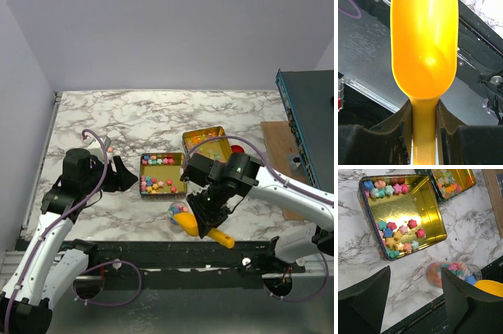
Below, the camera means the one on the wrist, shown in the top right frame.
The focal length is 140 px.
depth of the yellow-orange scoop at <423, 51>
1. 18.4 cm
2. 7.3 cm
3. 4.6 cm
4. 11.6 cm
4.
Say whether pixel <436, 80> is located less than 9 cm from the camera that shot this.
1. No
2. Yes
1.
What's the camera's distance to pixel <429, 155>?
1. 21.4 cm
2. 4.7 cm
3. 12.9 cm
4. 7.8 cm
3.
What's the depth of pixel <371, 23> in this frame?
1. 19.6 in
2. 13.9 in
2.
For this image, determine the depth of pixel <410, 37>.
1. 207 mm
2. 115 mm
2.
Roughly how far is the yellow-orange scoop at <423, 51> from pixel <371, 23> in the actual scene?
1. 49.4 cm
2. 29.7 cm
2.
